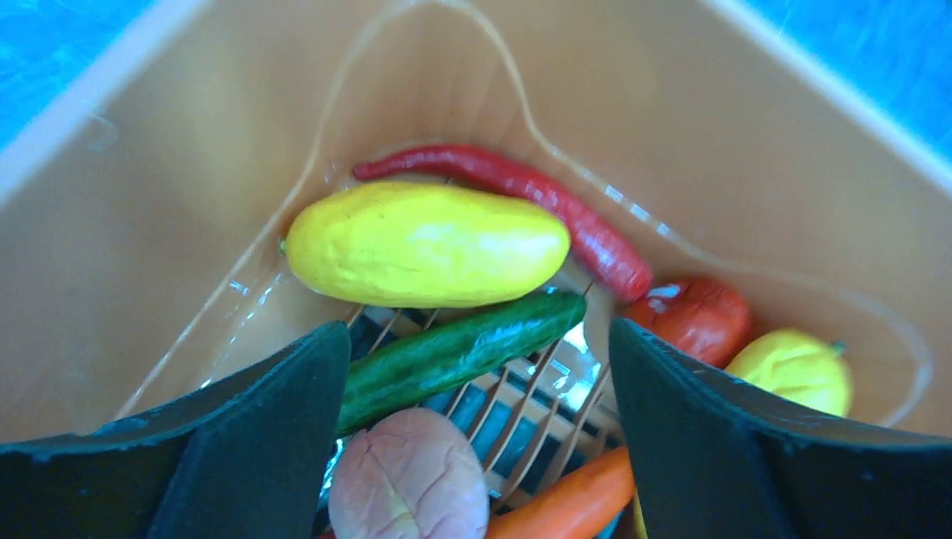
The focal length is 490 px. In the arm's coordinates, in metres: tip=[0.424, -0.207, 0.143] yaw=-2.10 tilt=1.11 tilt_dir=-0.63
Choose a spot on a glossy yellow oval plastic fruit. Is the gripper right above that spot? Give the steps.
Glossy yellow oval plastic fruit: pixel (401, 244)
Going straight down, the gripper lands at: (447, 346)
Error right in the image ≈ -0.022 m
Error up in the image ≈ 0.037 m
Image right, in the arm's axes = (cos(yaw), sin(yaw)) = (cos(-2.10), sin(-2.10)) = (-0.505, -0.863)
Image up, in the arm's axes = (-sin(yaw), cos(yaw)) = (0.863, -0.505)
Move = error right * image right + error up * image up = -0.022 * (-0.505, -0.863) + 0.037 * (0.863, -0.505) = (0.043, 0.000) m
New position = tip + move = (0.424, -0.207) + (0.043, 0.000) = (0.467, -0.207) m
Distance to move = sqrt(0.043^2 + 0.000^2) = 0.043 m
Lined up (within 0.02 m)? 0.043 >= 0.02, so no
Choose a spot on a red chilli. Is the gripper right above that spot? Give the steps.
Red chilli: pixel (460, 162)
Going straight down, the gripper lands at: (447, 346)
Error right in the image ≈ 0.007 m
Error up in the image ≈ 0.091 m
Image right, in the arm's axes = (cos(yaw), sin(yaw)) = (cos(-2.10), sin(-2.10)) = (-0.505, -0.863)
Image up, in the arm's axes = (-sin(yaw), cos(yaw)) = (0.863, -0.505)
Move = error right * image right + error up * image up = 0.007 * (-0.505, -0.863) + 0.091 * (0.863, -0.505) = (0.075, -0.052) m
New position = tip + move = (0.424, -0.207) + (0.075, -0.052) = (0.499, -0.259) m
Distance to move = sqrt(0.075^2 + (-0.052)^2) = 0.091 m
Lined up (within 0.02 m)? 0.091 >= 0.02, so no
